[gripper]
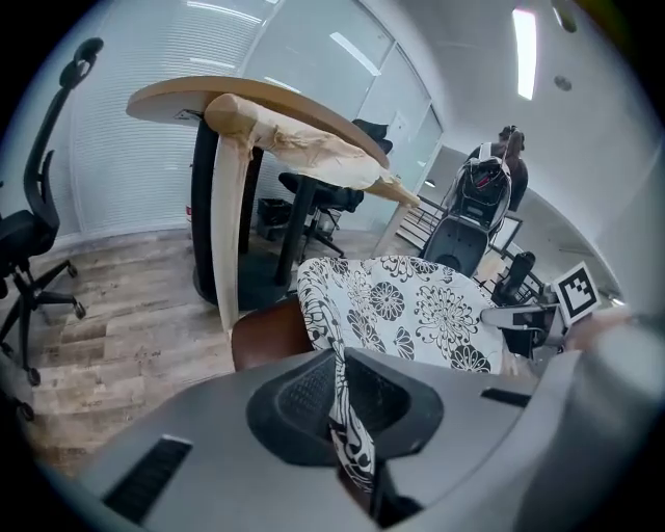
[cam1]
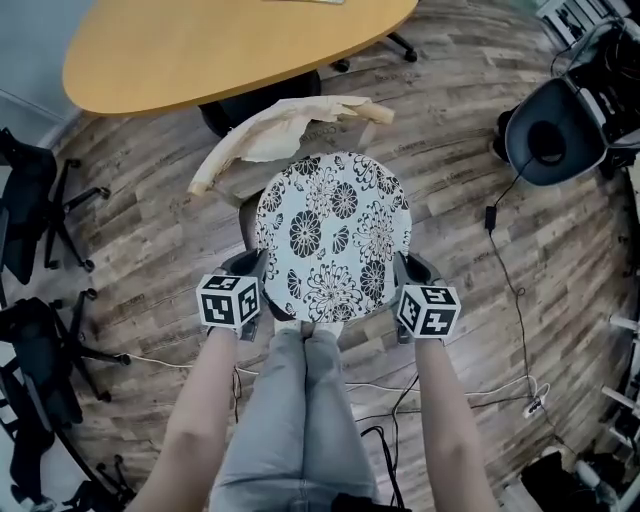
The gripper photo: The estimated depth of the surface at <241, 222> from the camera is 34 inches.
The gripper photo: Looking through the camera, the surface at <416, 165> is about 86 inches away.
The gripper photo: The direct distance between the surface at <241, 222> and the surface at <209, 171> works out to 20 inches.
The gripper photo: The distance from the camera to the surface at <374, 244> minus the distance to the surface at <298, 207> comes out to 57 inches.
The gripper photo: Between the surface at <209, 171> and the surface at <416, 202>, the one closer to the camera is the surface at <416, 202>.
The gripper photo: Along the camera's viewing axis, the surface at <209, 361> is 17 inches out.
